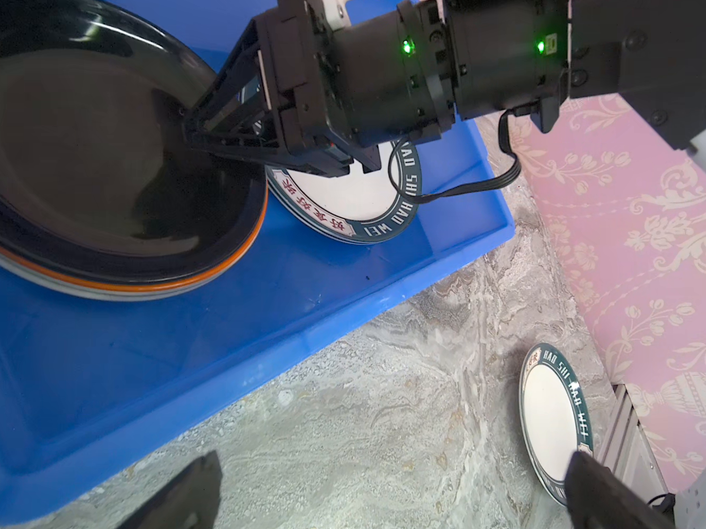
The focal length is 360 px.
- How much further along its pointing direction must the tool tip go to reach the level of the black plate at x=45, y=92? [inches]
- 5.2 in
- Measure the gap from the fingertips to the blue plastic bin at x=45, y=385. [inches]
- 7.2 in
- Report the black plate's offset above or below the gripper's aim line in the gripper's own frame. [inches]
- up: 3.2 in
- From the wrist camera, does the black plate show up left or right of the gripper?
- left
